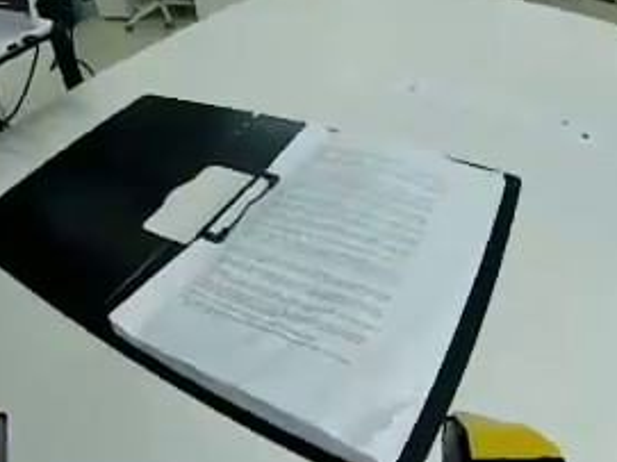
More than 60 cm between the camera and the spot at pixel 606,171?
Nope.
